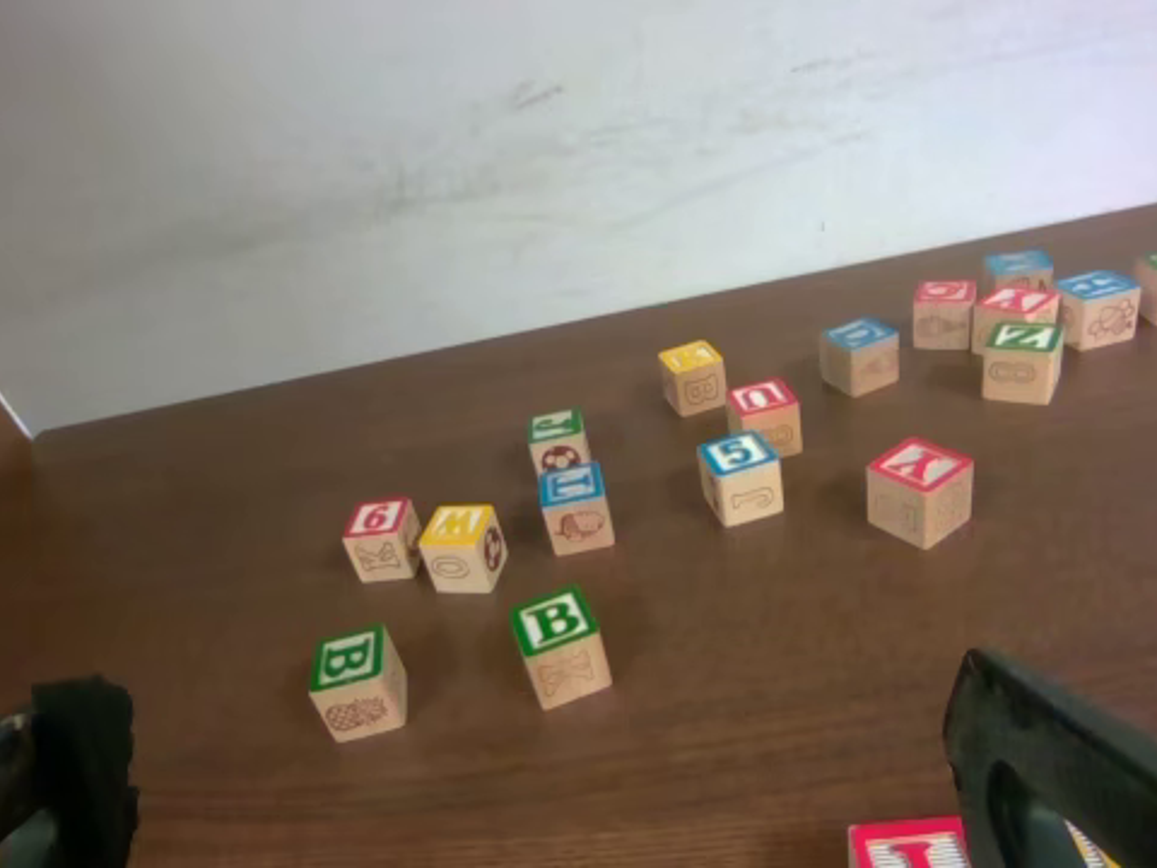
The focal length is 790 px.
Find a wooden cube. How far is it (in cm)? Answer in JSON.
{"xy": [917, 473], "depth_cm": 32.4}
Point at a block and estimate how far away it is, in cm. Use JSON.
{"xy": [558, 640], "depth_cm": 29.5}
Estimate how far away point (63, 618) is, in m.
0.45
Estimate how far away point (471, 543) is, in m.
0.36
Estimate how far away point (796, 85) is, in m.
0.53
